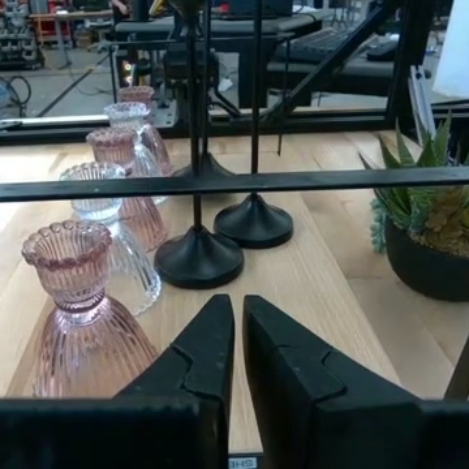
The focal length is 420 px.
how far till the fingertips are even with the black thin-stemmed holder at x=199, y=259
about 24.7 centimetres
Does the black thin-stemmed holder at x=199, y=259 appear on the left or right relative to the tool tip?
left
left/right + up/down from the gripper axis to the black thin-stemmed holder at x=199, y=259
left 1.0 centimetres, down 9.0 centimetres
